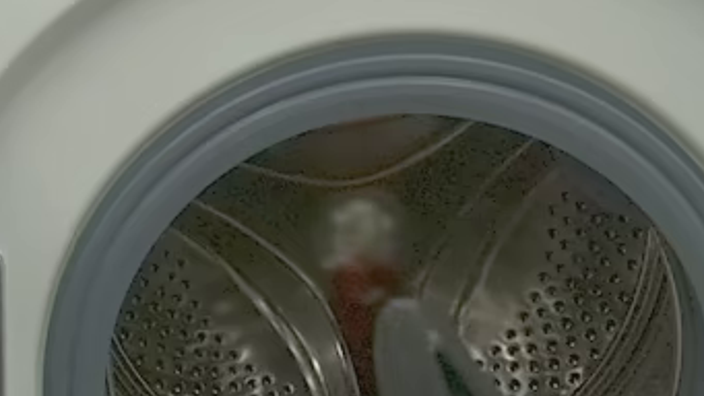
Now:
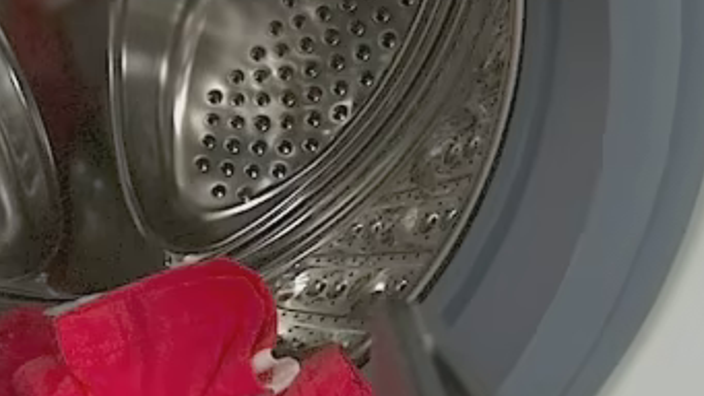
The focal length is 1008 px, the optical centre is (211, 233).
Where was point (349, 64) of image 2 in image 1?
[580, 343]
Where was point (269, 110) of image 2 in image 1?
[518, 375]
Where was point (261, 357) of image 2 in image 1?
out of view
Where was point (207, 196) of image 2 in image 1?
out of view
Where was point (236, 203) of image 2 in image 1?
out of view
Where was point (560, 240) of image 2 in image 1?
out of view
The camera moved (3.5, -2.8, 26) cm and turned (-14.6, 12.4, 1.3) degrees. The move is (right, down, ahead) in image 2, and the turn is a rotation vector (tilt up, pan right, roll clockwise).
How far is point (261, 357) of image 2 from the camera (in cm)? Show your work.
Same point in image 1: out of view, so can't triangulate
Depth ~ 34.4 cm
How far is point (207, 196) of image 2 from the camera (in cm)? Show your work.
Same point in image 1: out of view, so can't triangulate
Depth ~ 59.9 cm
